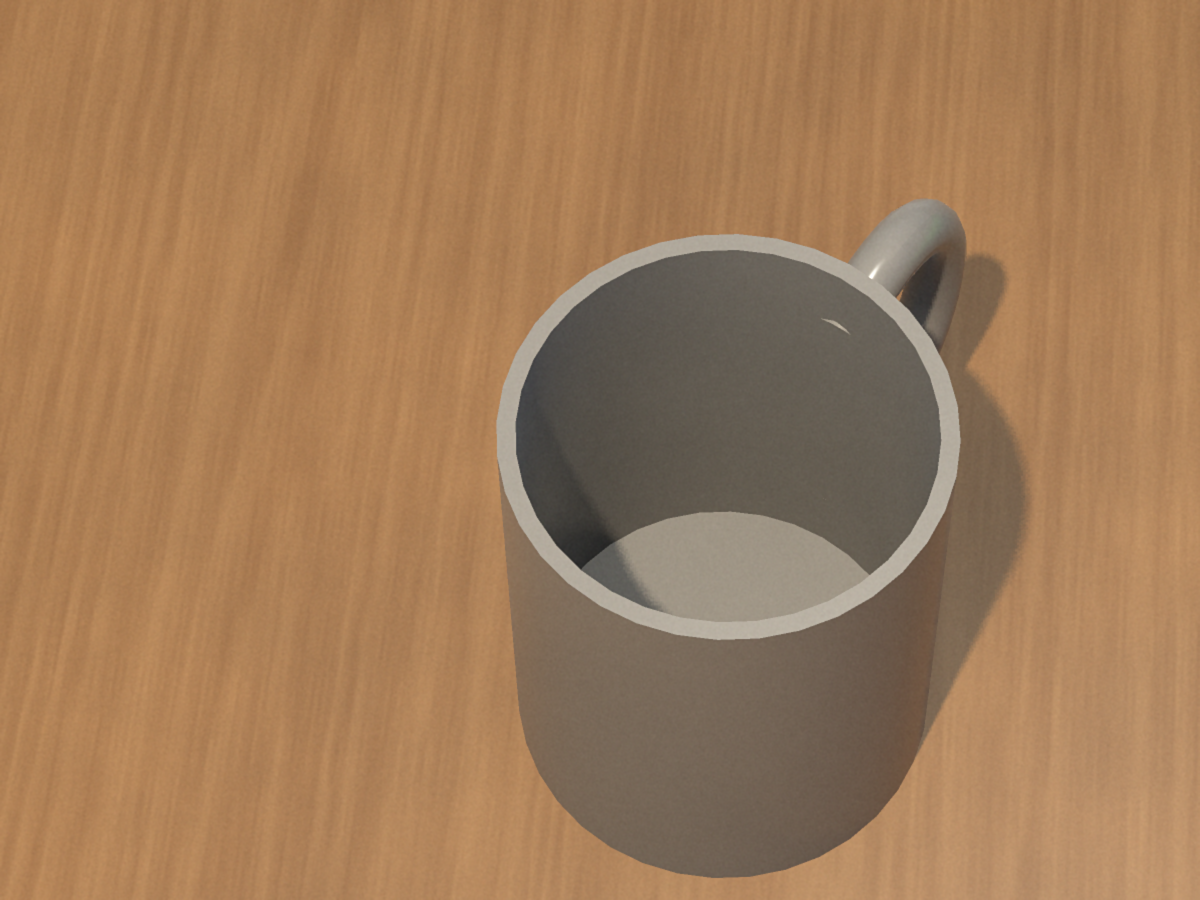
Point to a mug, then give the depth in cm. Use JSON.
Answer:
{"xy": [733, 505], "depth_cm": 71.0}

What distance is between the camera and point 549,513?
0.674m

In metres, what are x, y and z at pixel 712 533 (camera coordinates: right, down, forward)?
(0.020, 0.015, 0.710)

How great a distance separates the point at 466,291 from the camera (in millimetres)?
741

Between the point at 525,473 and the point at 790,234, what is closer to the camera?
the point at 525,473

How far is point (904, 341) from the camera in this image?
0.627 metres

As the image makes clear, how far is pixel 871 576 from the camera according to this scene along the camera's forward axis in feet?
1.984

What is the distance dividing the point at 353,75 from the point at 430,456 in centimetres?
8.6

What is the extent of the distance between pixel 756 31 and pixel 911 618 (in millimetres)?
179

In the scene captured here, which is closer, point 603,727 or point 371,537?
point 603,727

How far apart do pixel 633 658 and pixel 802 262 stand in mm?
71

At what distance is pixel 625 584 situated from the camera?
706 mm

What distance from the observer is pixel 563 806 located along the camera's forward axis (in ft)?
2.260

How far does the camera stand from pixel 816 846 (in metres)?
0.679

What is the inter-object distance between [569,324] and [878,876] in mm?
119

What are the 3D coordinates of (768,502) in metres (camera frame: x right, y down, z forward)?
(0.030, 0.009, 0.707)

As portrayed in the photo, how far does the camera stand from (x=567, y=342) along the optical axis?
63.6 cm

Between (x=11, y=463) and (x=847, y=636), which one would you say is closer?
(x=847, y=636)
